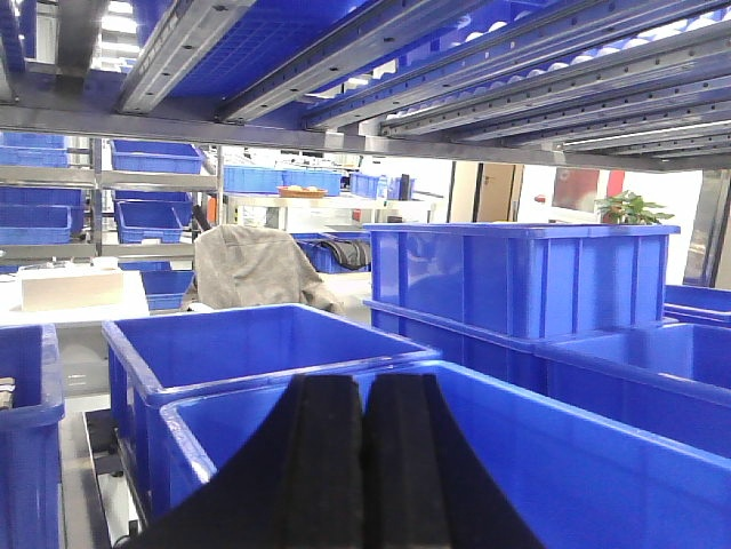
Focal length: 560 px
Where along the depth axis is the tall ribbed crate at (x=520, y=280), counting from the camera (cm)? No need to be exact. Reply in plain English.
The tall ribbed crate at (x=520, y=280) appears at a camera distance of 77 cm.
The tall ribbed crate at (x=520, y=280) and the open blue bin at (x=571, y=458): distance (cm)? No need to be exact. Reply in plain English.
The direct distance between the tall ribbed crate at (x=520, y=280) and the open blue bin at (x=571, y=458) works out to 33 cm.
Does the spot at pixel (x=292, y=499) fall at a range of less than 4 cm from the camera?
no
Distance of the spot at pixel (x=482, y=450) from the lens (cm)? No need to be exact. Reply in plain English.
From where the picture was taken, the spot at pixel (x=482, y=450) is about 57 cm away.
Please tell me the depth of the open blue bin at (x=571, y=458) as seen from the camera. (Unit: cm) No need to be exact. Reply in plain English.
Along the camera's viewing axis, the open blue bin at (x=571, y=458) is 47 cm out.
